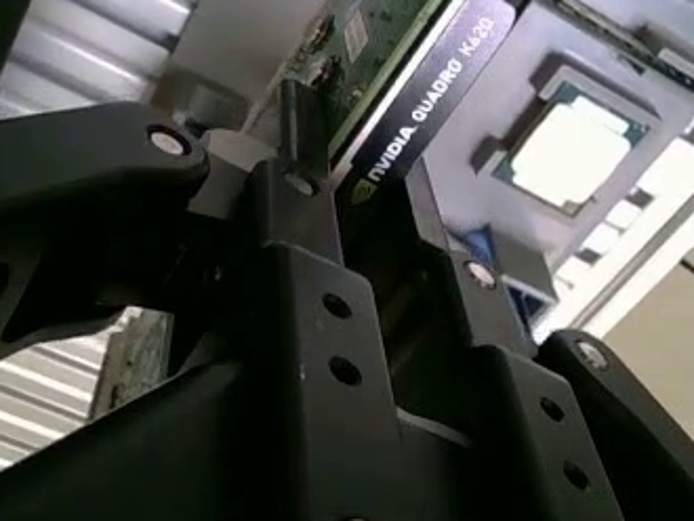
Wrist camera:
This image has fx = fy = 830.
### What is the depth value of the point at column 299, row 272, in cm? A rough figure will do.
~9 cm

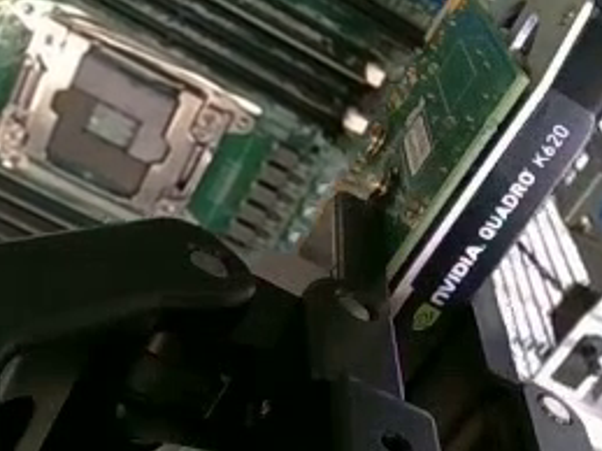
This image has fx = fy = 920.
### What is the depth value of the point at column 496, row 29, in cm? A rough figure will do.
~14 cm

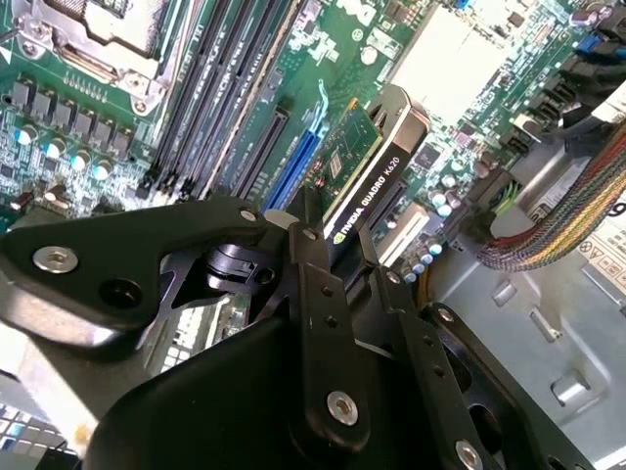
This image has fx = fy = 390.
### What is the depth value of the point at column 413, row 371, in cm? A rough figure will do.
~8 cm

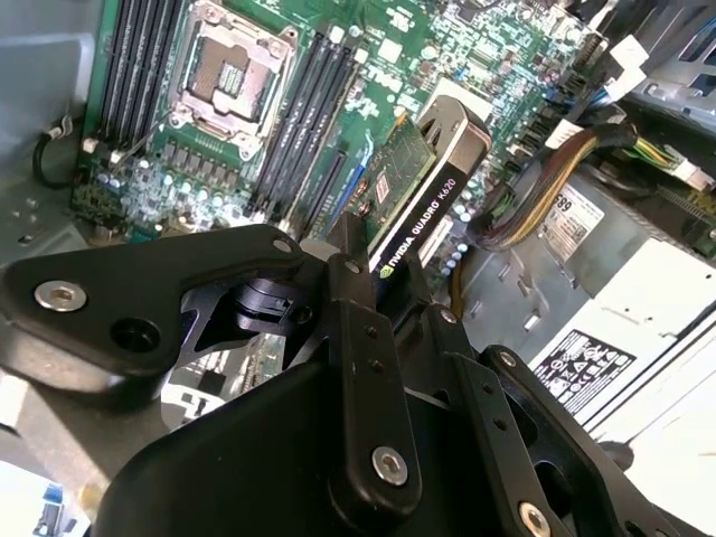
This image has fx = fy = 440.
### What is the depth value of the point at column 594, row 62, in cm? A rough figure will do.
~31 cm

